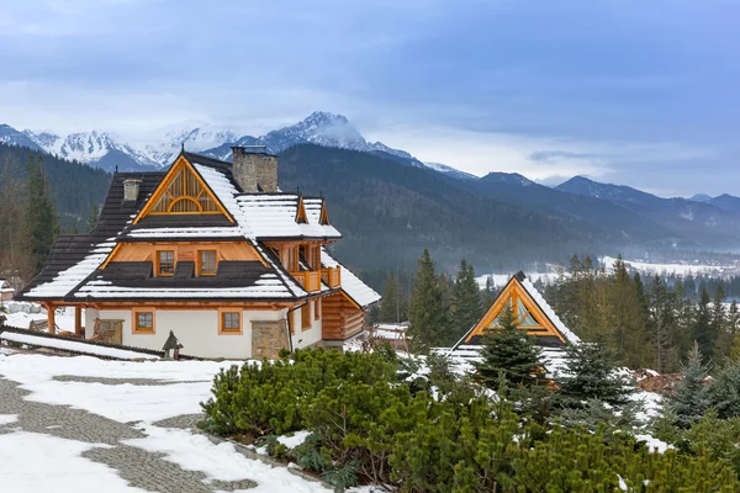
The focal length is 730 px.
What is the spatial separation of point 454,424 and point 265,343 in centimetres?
1758

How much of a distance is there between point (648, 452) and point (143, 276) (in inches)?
844

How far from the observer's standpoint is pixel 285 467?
9344mm

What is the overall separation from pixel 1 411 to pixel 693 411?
12.5 meters

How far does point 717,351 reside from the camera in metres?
63.2

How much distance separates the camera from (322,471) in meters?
9.14

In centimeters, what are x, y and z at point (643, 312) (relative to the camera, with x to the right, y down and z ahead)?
(2486, 601, 6612)

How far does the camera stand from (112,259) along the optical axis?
86.4ft

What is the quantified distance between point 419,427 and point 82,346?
15594 millimetres

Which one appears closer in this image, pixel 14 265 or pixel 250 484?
pixel 250 484

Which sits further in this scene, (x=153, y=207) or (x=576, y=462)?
(x=153, y=207)

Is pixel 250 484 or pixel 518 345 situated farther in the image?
pixel 518 345

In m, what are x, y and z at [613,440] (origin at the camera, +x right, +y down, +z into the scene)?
(2.74, 2.19, 8.18)

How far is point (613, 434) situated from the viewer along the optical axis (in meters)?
8.17

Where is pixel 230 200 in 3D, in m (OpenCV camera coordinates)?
(-5.18, -1.71, 26.91)

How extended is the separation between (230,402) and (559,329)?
47.6ft

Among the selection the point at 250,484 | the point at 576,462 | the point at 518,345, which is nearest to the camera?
the point at 576,462

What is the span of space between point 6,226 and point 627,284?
200 ft

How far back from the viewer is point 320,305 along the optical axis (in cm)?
3044

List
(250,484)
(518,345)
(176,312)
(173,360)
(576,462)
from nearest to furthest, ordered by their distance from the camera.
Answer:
(576,462), (250,484), (518,345), (173,360), (176,312)

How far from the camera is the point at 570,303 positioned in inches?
2810

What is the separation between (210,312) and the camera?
25.5 m

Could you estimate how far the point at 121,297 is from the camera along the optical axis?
82.5 feet
